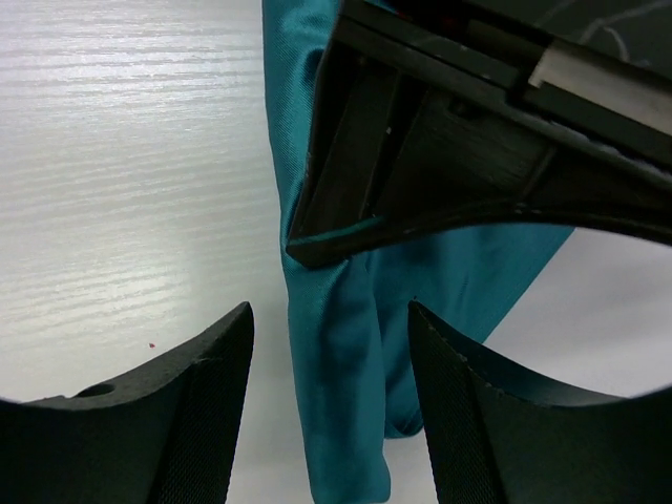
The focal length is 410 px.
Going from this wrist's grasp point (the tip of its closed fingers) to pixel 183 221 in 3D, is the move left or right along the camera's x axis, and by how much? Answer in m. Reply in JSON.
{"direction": "left", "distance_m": 0.059}

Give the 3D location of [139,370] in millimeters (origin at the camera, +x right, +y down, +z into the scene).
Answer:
(-43, 26, 90)

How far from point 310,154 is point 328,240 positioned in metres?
0.029

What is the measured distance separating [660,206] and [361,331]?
0.100 m

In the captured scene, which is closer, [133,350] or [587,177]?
[587,177]

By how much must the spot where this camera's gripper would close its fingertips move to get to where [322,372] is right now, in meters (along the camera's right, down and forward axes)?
(-0.002, 0.023, 0.002)

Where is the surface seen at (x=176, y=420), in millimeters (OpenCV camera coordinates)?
(-30, 32, 77)

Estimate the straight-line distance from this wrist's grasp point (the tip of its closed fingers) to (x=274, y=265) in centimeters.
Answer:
3.8

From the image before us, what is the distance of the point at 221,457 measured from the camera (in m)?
0.106

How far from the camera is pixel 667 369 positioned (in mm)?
230

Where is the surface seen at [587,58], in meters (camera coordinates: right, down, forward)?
(0.049, -0.038, 0.078)

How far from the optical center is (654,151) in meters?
0.076

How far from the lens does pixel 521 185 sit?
97 millimetres

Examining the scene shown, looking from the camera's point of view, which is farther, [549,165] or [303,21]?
[303,21]

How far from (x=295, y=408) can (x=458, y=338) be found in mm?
105

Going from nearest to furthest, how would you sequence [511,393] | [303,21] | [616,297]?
[511,393]
[303,21]
[616,297]

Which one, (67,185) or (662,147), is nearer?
(662,147)

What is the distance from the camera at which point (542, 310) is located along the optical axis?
0.207m

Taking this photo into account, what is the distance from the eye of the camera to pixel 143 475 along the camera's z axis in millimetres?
64

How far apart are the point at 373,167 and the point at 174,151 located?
86mm

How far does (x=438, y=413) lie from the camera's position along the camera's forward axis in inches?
4.19

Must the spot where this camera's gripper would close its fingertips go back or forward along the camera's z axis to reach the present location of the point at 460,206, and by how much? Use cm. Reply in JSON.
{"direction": "back", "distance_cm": 4.1}

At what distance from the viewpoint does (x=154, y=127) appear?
0.516ft

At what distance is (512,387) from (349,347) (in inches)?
3.24

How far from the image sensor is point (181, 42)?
0.508 ft

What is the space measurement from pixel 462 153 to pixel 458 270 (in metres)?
0.096

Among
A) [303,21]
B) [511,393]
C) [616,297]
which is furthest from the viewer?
[616,297]
